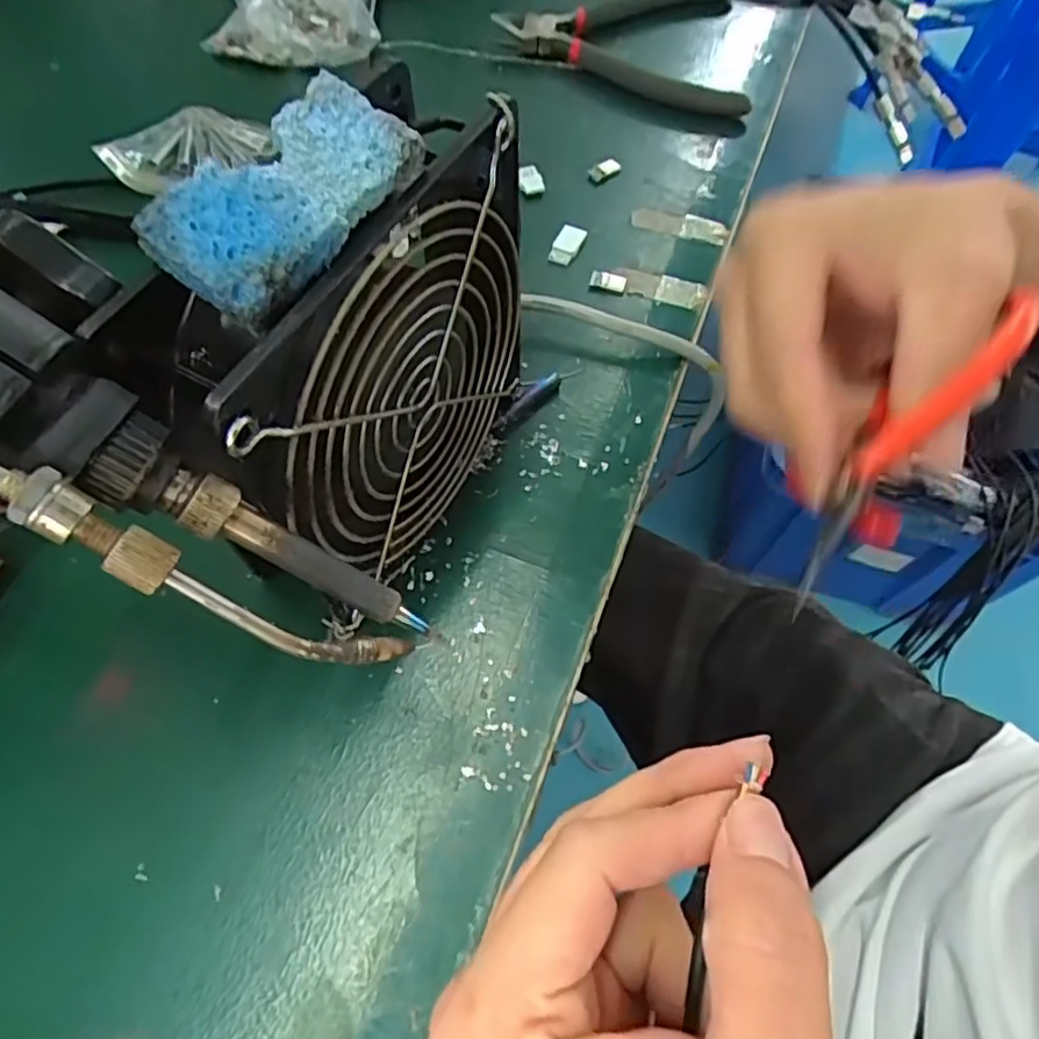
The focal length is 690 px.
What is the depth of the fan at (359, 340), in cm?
20.8
